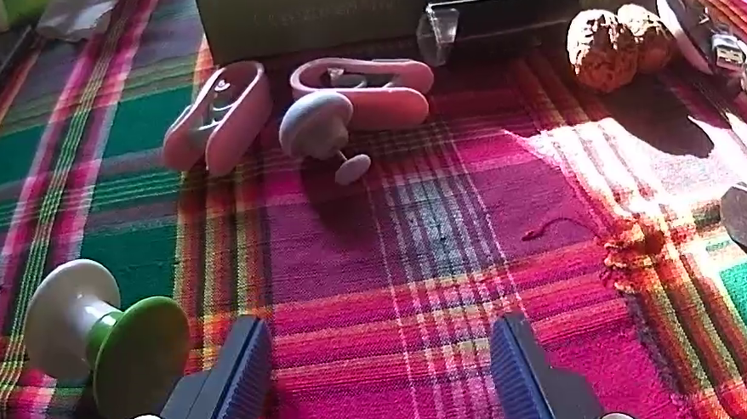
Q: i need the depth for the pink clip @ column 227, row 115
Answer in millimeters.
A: approx. 169 millimeters
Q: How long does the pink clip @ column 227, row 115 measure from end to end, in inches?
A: approx. 1.9 inches
